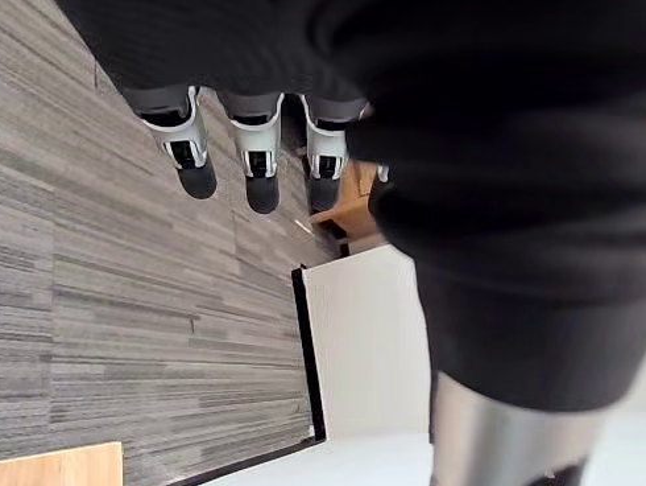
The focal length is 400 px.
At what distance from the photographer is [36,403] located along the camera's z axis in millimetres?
590

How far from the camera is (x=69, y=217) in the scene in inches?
29.64

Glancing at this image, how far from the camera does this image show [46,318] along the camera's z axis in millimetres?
649

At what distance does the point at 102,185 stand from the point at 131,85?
2.880ft

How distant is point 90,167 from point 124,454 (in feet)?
1.941

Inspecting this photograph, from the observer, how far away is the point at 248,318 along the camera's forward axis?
1213 millimetres

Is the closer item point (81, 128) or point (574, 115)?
point (574, 115)

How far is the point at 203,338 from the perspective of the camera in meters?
0.996

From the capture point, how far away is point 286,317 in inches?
57.16

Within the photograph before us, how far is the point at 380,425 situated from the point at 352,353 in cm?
26.6

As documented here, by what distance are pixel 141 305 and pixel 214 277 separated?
288 millimetres

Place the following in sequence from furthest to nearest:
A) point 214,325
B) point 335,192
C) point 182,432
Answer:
point 214,325, point 182,432, point 335,192

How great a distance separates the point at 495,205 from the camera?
0.152ft

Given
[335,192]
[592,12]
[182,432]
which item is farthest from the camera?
[182,432]

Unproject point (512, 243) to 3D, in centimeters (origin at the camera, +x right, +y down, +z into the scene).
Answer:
(2.1, 0.0, 4.5)

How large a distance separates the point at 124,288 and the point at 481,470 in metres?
0.888

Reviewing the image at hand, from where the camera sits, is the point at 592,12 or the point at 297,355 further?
the point at 297,355

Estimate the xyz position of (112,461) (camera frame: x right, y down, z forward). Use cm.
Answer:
(-13.5, 14.0, 23.5)

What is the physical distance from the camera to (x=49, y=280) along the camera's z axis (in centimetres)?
67.6

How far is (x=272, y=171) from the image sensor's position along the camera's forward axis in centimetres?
18.3

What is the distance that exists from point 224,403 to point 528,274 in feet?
3.535

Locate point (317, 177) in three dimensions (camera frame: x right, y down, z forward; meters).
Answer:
(-0.003, -0.027, 0.171)

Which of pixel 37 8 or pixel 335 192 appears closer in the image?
pixel 335 192
